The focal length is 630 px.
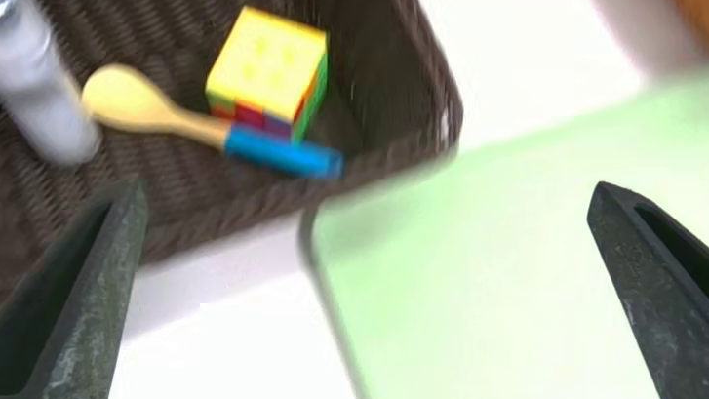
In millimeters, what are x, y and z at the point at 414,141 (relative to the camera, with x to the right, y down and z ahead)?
(31, -30, 332)

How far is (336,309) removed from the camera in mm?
393

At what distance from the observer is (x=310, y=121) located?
43.2 centimetres

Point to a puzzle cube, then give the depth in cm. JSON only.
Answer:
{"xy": [269, 70], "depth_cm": 37.1}

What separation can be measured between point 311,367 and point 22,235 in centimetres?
19.7

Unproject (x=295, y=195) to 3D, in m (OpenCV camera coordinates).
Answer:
(-0.030, -0.002, 0.316)

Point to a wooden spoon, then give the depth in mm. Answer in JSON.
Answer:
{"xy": [140, 104], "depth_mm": 418}

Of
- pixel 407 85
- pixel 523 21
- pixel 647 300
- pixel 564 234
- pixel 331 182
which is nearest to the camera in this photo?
pixel 647 300

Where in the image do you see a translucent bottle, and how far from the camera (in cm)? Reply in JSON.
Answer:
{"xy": [14, 80], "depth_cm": 30.4}

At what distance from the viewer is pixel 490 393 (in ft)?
1.25

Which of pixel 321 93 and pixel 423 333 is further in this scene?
pixel 321 93

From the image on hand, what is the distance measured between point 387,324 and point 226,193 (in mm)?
134

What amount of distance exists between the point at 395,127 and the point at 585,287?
16.0cm

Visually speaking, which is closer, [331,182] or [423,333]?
[331,182]

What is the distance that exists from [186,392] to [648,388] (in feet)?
0.92

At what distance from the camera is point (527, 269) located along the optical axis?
408mm

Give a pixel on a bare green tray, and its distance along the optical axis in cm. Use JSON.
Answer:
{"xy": [579, 305], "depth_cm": 40.2}

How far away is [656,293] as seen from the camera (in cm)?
10.3

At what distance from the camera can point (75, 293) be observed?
3.44 inches

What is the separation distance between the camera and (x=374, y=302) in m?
0.40

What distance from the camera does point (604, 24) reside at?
483 mm
